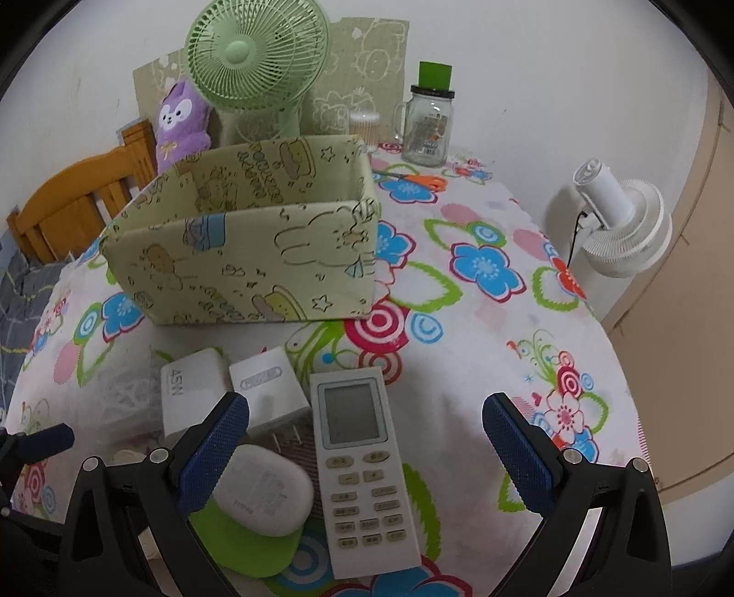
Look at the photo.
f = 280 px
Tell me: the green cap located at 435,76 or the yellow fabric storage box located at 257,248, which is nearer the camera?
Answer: yellow fabric storage box
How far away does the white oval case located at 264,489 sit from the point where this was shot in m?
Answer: 0.111
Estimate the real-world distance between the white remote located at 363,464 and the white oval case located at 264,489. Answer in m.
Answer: 0.052
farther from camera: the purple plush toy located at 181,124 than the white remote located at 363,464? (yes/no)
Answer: yes
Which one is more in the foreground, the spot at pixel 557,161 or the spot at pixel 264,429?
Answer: spot at pixel 264,429
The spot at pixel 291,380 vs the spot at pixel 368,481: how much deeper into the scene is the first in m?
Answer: 0.030
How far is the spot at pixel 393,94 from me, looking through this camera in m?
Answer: 0.431
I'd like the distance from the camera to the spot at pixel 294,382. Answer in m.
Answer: 0.154
